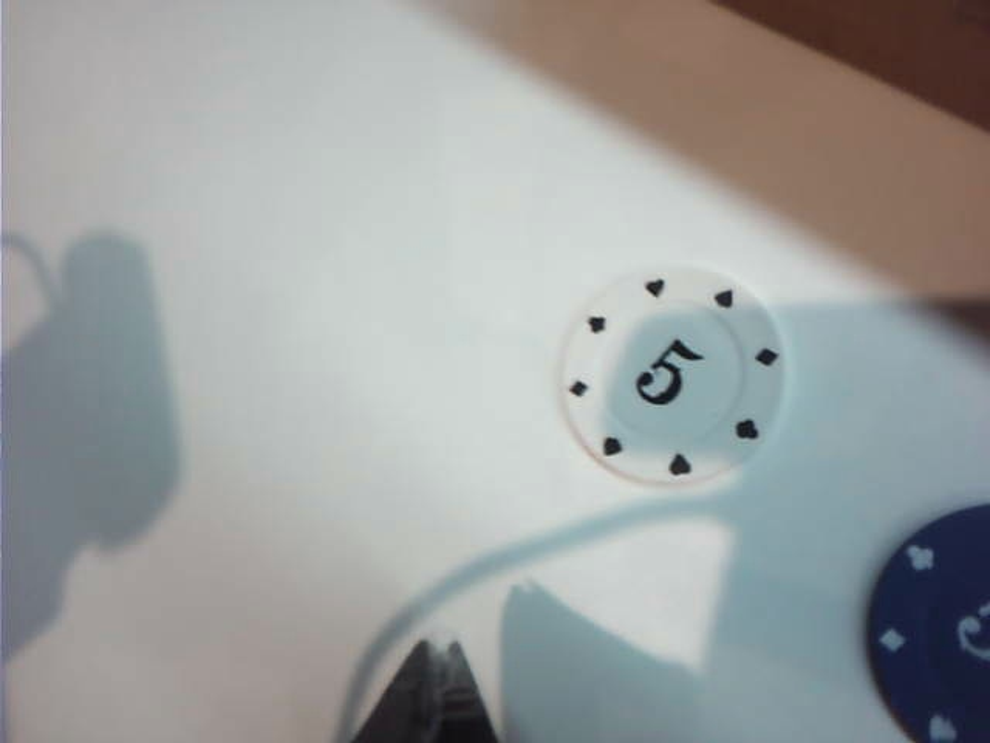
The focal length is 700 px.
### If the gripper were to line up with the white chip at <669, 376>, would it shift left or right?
right

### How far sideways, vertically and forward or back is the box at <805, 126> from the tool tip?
right by 0.060 m; up by 0.053 m; forward by 0.066 m

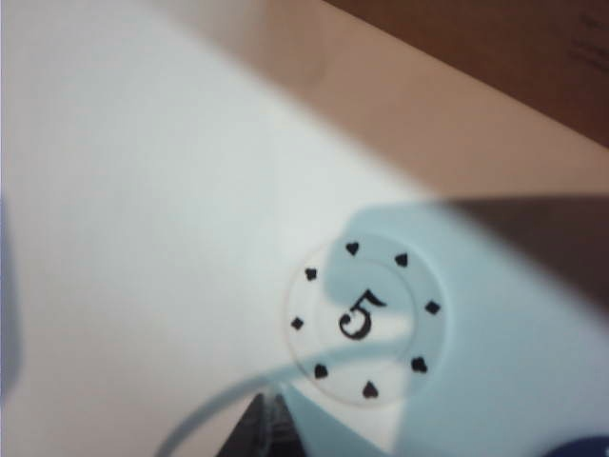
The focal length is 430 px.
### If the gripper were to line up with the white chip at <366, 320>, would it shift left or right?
right

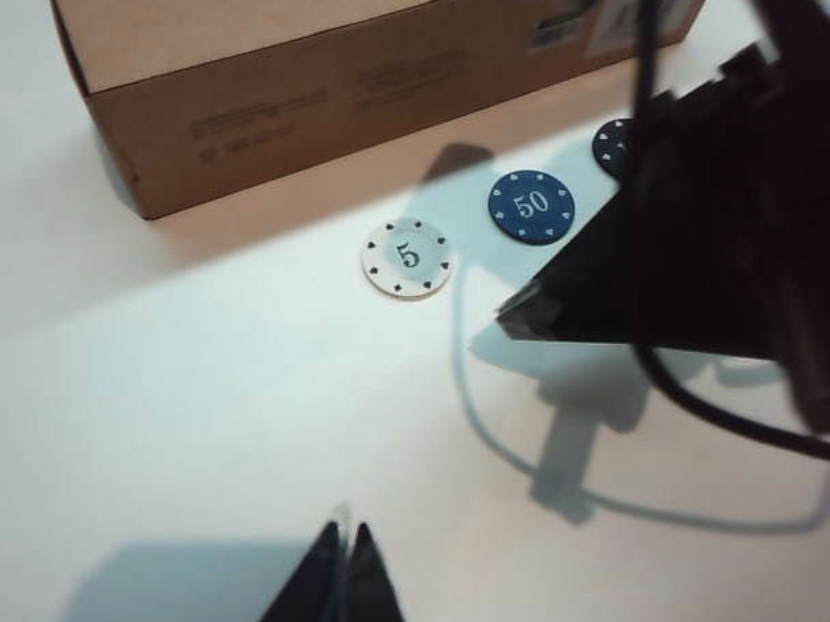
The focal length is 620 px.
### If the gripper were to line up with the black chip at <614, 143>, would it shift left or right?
right

